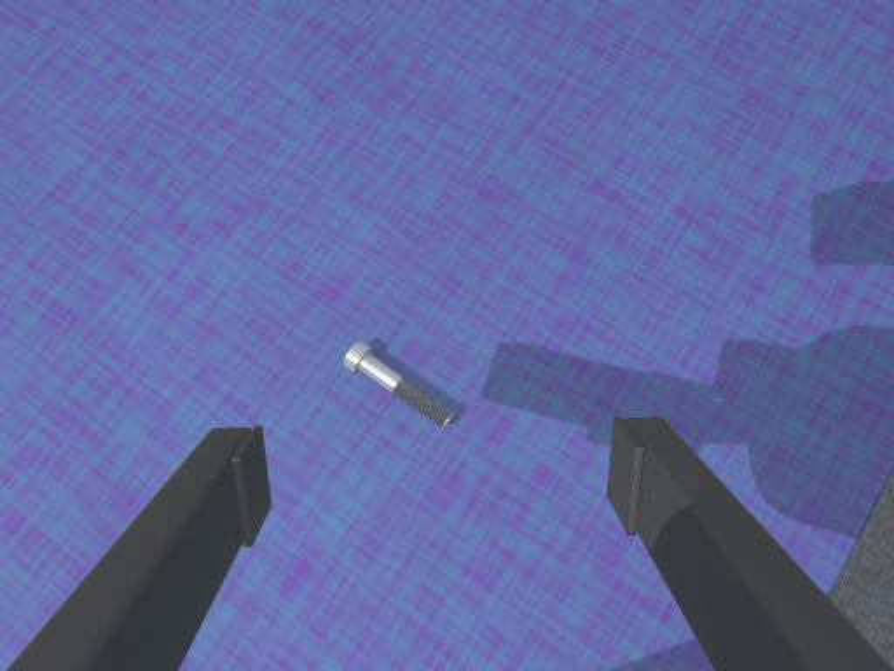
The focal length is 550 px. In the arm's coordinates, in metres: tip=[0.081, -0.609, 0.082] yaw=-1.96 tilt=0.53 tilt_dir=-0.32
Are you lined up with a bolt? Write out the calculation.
Bolt: at (395, 383)
Going straight down, the gripper lands at: (450, 464)
Gap right in the picture ≈ -0.021 m
Gap up in the picture ≈ 0.032 m
Picture right, in the arm's axes = (cos(yaw), sin(yaw)) = (cos(-1.96), sin(-1.96)) = (-0.379, -0.925)
Picture up, in the arm's axes = (-sin(yaw), cos(yaw)) = (0.925, -0.379)
Move = gap right · picture right + gap up · picture up = -0.021 · (-0.379, -0.925) + 0.032 · (0.925, -0.379) = (0.038, 0.007) m
Target = tip + move = (0.081, -0.609) + (0.038, 0.007) = (0.119, -0.602) m
Length of the move = √(0.038² + 0.007²) = 0.039 m
Lined up (within 0.02 m)? 0.039 ≥ 0.02, so no
